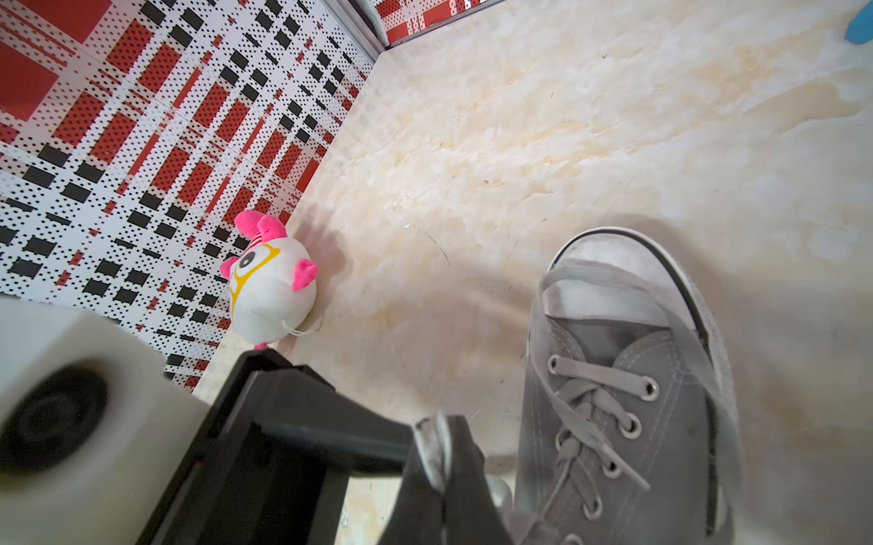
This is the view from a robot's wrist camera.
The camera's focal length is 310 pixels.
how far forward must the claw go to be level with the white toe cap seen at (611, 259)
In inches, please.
3.1
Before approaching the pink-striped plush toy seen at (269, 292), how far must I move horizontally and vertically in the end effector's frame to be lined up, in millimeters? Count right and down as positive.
[-189, 84]
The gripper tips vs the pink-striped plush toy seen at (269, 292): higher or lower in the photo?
lower
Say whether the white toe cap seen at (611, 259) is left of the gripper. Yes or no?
no
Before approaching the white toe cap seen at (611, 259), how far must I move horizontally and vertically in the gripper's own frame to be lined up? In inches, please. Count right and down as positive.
[3.4, -0.9]
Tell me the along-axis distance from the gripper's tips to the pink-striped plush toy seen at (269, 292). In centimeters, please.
22.5
